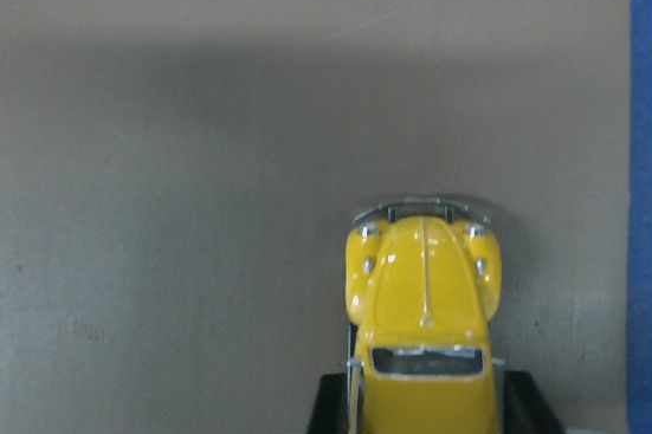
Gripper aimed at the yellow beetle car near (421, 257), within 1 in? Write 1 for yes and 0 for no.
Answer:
0
